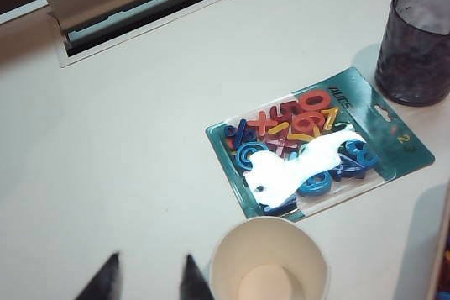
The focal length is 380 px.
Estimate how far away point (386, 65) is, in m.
0.375
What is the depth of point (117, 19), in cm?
56.3
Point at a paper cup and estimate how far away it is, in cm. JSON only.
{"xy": [268, 267], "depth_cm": 31.7}
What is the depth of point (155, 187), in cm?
38.8
